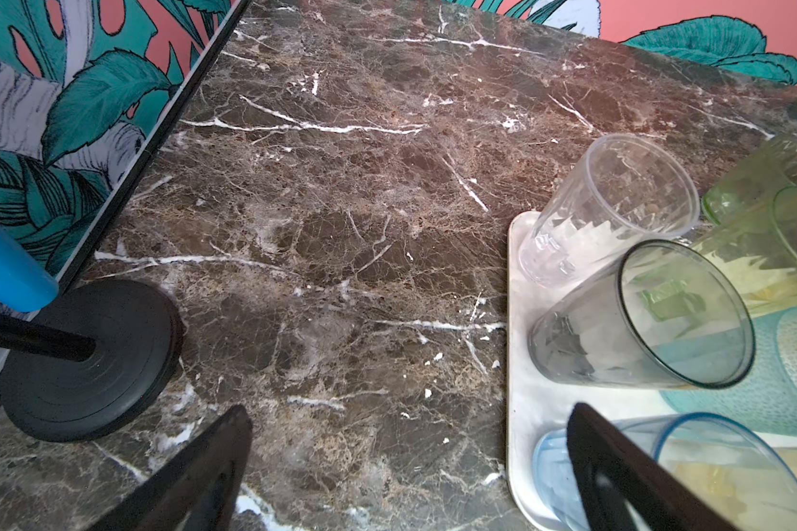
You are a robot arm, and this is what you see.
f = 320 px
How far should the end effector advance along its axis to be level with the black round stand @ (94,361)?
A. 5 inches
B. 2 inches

A

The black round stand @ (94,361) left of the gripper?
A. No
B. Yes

B

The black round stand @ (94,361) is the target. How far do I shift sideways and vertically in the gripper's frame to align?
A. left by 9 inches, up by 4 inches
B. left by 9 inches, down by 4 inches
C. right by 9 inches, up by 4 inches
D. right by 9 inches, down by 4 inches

B

